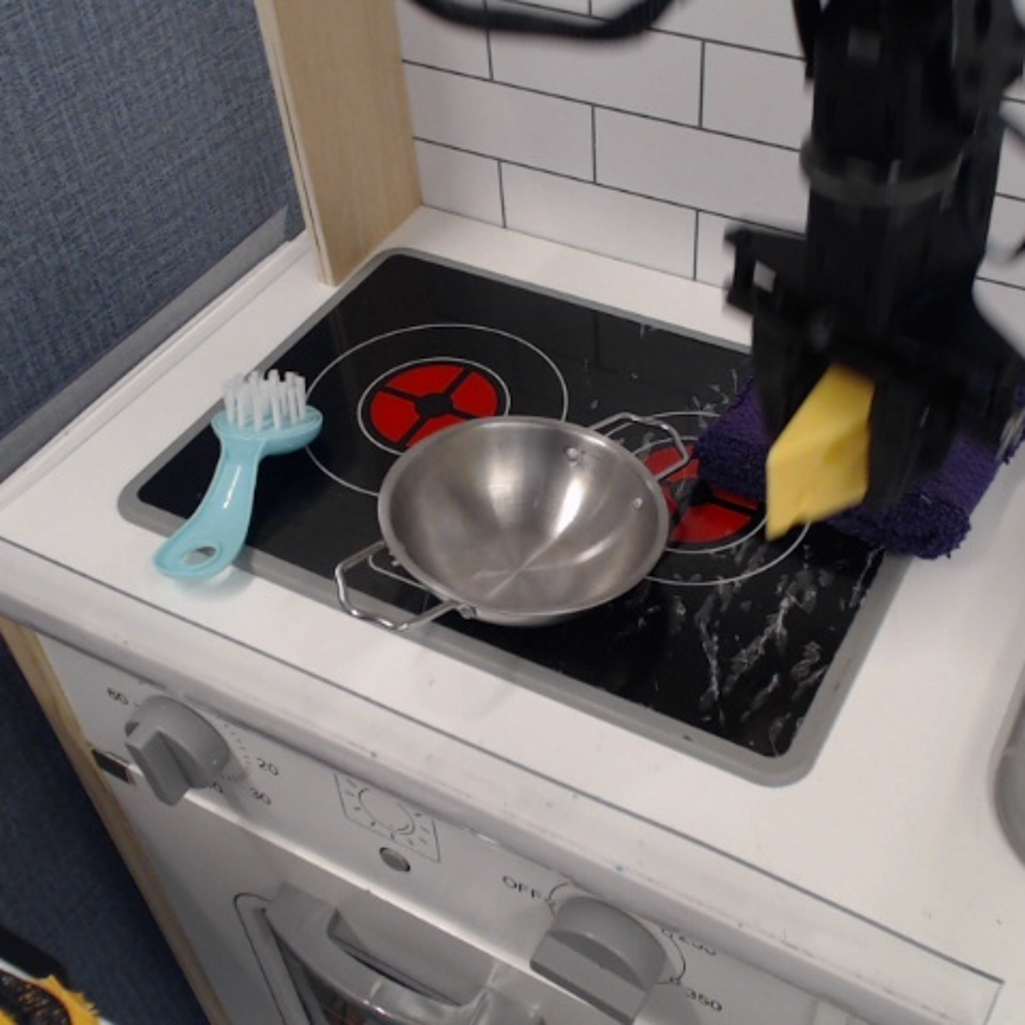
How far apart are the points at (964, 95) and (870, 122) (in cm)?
2.3
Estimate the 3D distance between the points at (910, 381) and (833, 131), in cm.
7.2
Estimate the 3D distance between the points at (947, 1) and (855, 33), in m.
0.03
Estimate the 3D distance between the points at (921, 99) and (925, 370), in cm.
7.6
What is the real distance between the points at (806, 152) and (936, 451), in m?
0.11
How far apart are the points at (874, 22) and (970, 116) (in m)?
0.03
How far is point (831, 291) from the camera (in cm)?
35.9
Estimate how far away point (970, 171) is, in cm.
34.2
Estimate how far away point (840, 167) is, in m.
0.33
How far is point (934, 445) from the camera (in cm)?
39.1
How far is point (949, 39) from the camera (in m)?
0.29
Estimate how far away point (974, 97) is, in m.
0.31
